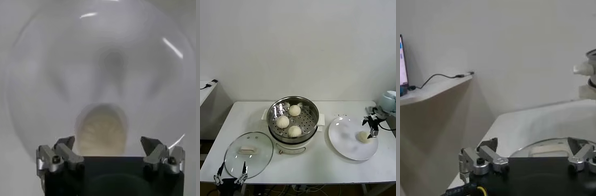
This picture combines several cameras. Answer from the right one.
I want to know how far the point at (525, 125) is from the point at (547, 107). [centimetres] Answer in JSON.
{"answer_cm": 17.4}
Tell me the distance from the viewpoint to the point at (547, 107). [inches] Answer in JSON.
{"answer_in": 30.1}
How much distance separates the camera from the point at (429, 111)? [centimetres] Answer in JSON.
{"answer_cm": 97.4}
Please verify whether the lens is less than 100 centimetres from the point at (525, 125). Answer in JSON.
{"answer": true}
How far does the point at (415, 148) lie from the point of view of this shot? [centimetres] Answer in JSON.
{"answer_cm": 108.0}
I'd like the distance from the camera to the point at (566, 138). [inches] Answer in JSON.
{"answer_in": 18.5}
